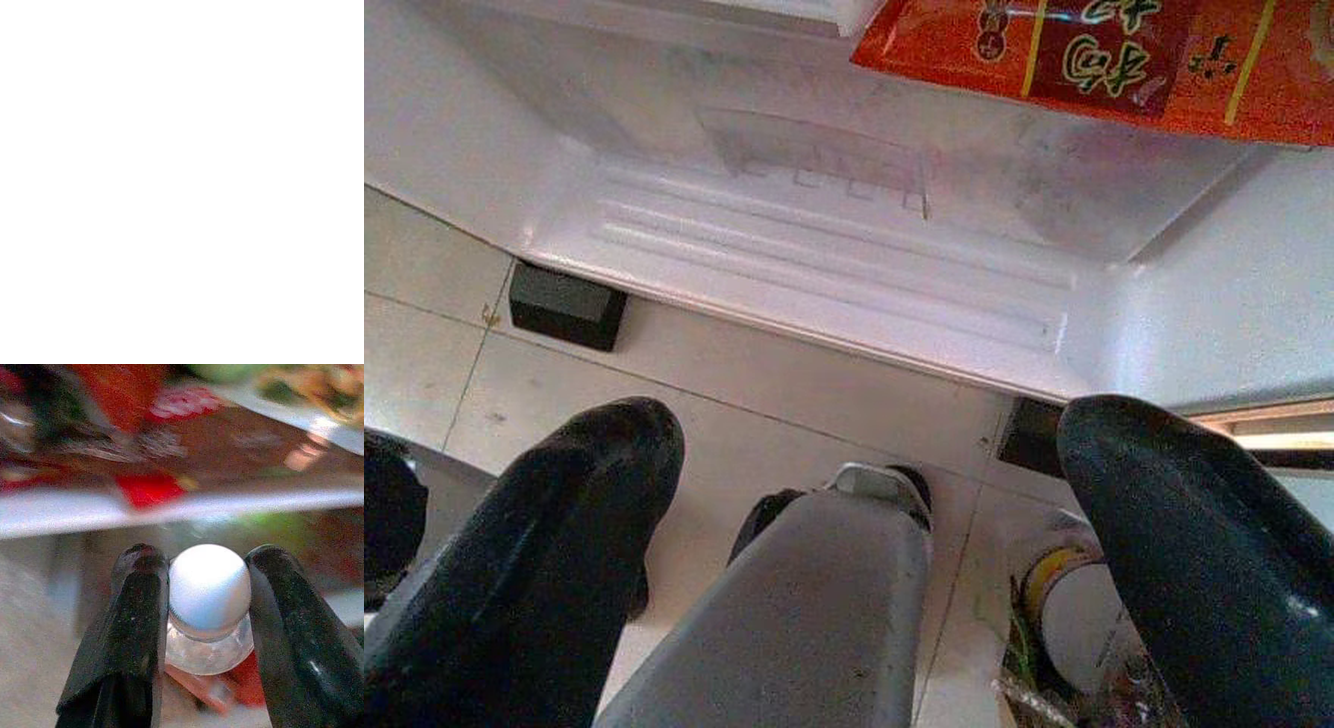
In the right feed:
**How far away does the spot at (1171, 426) sit from the point where this was shot?**
About 7.8 centimeters

**Guess how far the tiled floor @ (456, 395) is from the lens.**
About 68.1 centimeters

**Looking at this photo, what's the depth of the spot at (1030, 342)?**
About 47.9 centimeters

**Tell me the distance from the viewpoint to the spot at (828, 649).**
About 13.9 centimeters

**Which has more distance from the camera: the spot at (700, 497) or the spot at (1012, 231)?**
The spot at (700, 497)

**Distance between the tiled floor @ (456, 395) and the spot at (1012, 231) please**
About 61.3 centimeters

